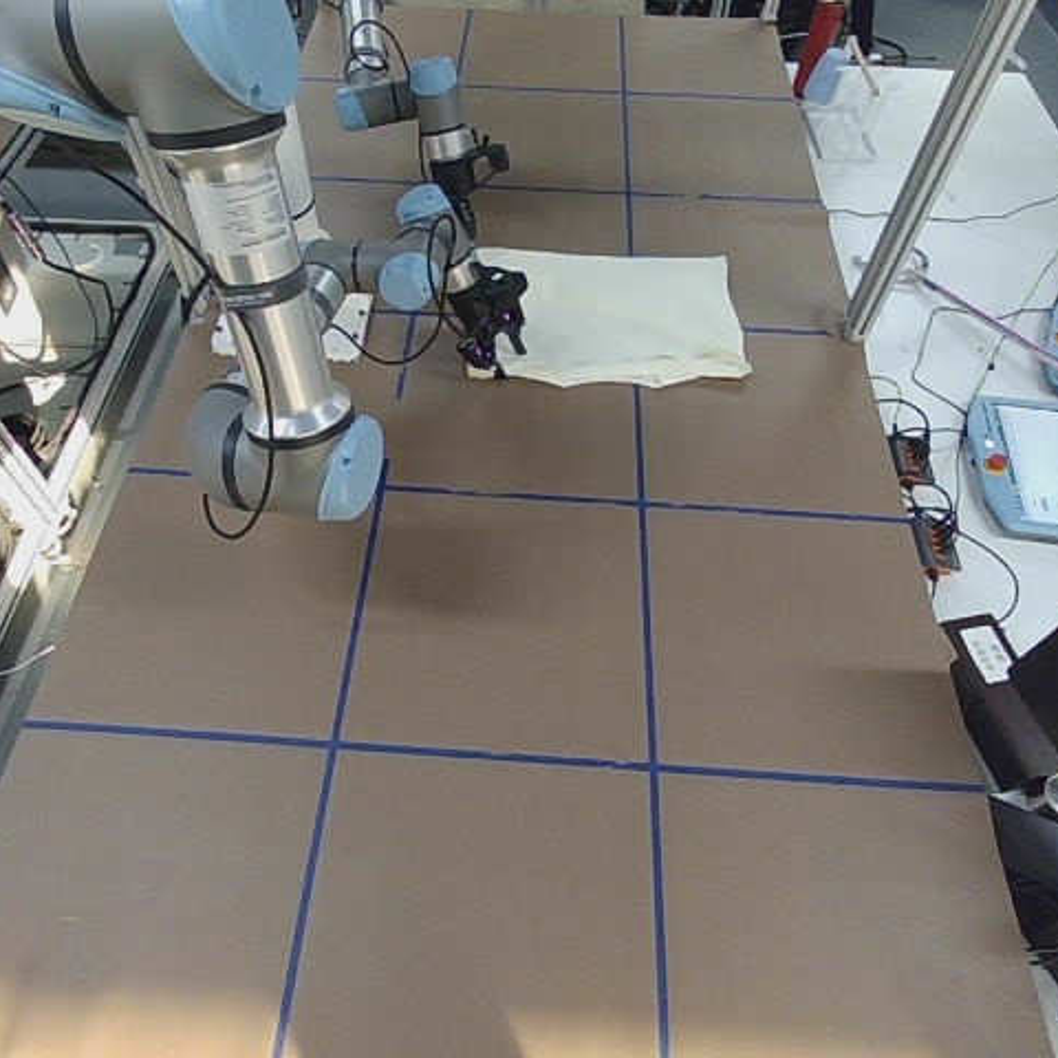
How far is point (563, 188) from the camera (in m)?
1.708
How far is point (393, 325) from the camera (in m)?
1.460
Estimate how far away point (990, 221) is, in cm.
181.3
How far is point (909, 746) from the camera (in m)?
1.023
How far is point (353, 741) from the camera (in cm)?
102.3
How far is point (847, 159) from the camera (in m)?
1.941
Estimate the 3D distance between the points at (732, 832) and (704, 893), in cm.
8.0
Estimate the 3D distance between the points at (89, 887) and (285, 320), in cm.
68.1
